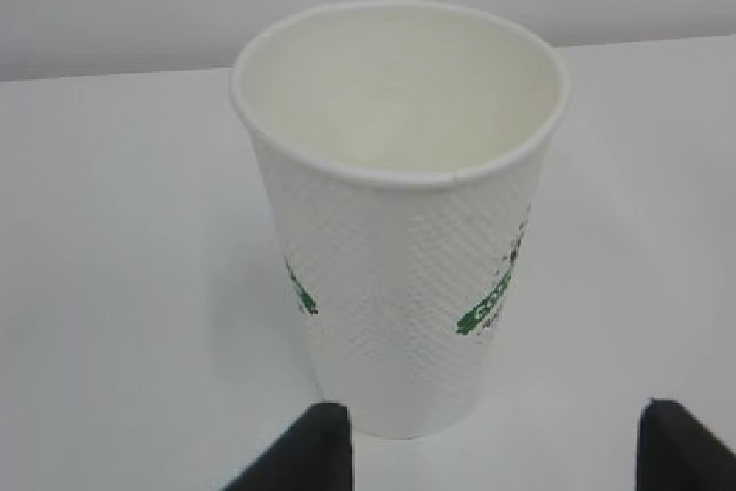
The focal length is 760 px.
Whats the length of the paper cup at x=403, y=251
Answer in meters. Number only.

0.117

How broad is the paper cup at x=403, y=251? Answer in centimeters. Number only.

7.2

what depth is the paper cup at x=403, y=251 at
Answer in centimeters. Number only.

17.7

